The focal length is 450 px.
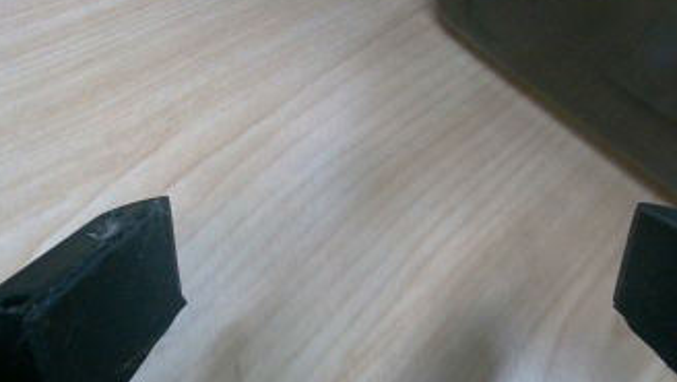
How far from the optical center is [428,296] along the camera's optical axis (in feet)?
0.406

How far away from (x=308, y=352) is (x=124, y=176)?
0.249 feet

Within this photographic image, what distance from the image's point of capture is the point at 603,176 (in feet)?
0.488

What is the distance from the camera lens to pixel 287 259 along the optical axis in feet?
0.415

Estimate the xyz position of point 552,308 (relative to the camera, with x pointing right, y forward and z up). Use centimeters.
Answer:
(6.1, 12.4, -3.3)

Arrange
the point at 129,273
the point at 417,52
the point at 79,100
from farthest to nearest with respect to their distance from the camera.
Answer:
the point at 417,52 > the point at 79,100 > the point at 129,273

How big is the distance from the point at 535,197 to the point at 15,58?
181 millimetres

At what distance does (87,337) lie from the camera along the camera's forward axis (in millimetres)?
63

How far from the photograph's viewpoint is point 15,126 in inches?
5.64

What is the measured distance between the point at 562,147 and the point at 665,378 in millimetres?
77

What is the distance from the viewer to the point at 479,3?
0.190 metres

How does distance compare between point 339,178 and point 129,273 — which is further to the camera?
point 339,178

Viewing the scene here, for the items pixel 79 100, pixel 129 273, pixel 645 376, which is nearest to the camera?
pixel 129 273

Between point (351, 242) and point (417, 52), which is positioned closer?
point (351, 242)

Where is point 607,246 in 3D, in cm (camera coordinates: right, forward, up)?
(8.4, 13.5, -1.7)

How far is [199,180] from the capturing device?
0.138 metres

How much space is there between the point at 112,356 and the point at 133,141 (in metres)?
0.091

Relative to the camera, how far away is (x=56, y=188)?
13.3 centimetres

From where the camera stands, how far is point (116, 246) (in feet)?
0.226

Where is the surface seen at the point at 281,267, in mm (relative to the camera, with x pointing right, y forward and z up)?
(-16, 125, -21)

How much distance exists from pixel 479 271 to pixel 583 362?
0.036m

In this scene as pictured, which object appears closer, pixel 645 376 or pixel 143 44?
pixel 645 376

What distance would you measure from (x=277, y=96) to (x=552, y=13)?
0.126m
